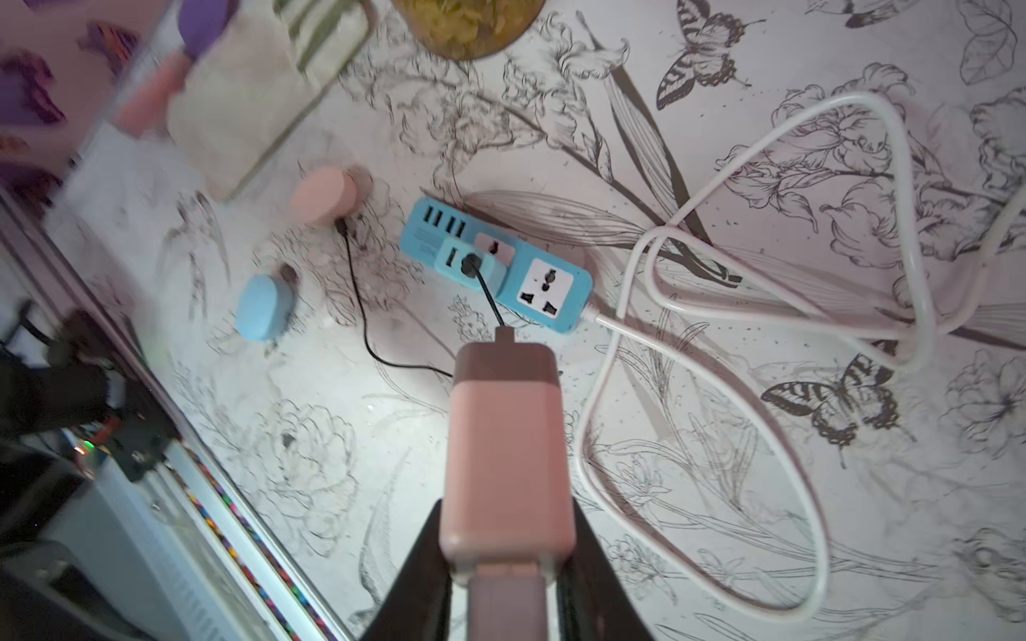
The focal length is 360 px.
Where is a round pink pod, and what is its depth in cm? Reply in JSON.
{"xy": [326, 192], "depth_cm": 32.7}
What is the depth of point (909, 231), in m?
0.24
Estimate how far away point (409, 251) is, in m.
0.30
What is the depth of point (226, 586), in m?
0.35
